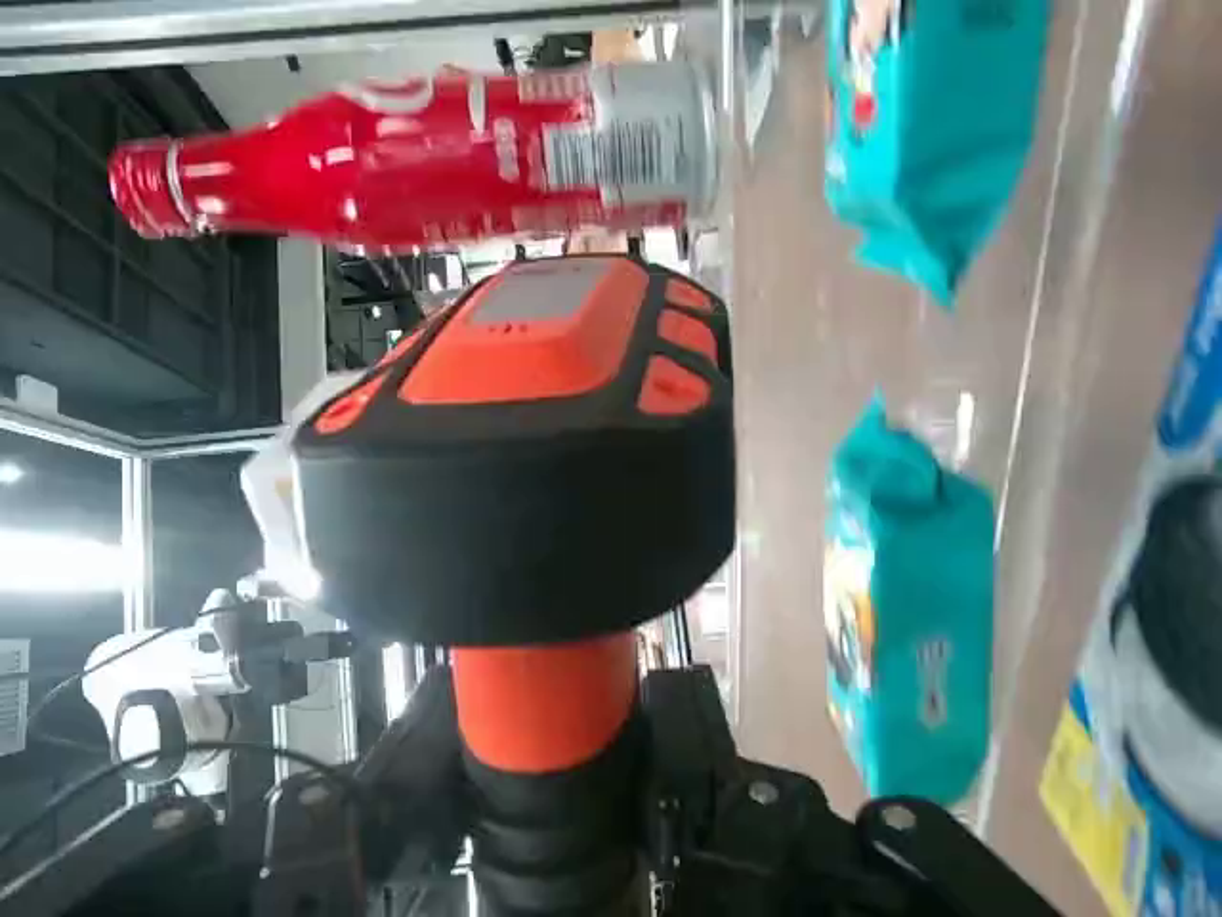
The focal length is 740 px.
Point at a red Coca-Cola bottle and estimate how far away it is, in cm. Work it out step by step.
Location: (447, 157)
Edge pixels: (112, 185), (713, 134)
Span in the image = sqrt((713 - 112)^2 + (185 - 134)^2) = 603 px
True span: about 18.7 cm
Distance = focal length * true span / span in the image = 740 * 18.7 / 603 = 22.9 cm
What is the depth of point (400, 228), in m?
0.234
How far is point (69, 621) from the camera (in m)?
3.773
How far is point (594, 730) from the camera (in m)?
0.106
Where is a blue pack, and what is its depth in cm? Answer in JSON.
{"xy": [930, 77], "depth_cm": 15.3}
